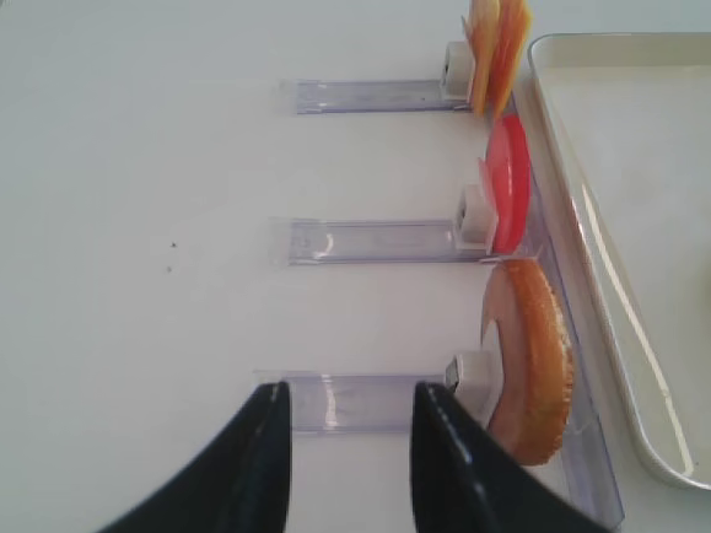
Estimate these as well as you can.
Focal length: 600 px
* **the tray at pixel (639, 107) L-R distance from jaws (cm; positive means right):** 23
* **TCP vertical move in camera frame for the tray at pixel (639, 107):** up
